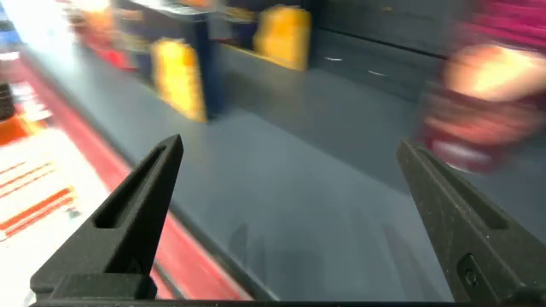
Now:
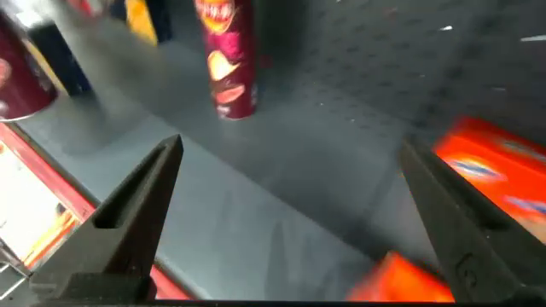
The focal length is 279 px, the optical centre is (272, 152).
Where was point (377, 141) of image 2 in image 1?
out of view
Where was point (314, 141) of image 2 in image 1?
out of view
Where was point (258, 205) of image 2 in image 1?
out of view
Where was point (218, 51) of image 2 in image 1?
out of view
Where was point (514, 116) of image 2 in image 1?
out of view
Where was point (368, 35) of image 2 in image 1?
out of view
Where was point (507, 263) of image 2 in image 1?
on the gripper
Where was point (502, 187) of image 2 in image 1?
out of view
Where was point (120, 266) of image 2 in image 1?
on the gripper
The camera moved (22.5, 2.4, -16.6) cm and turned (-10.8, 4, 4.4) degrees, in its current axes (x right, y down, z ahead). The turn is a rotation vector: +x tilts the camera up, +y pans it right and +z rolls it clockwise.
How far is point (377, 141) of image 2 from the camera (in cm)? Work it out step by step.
In image 1: out of view, so can't triangulate
Estimated depth ~ 36.6 cm
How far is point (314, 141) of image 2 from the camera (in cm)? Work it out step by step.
In image 1: out of view, so can't triangulate
Estimated depth ~ 39.0 cm
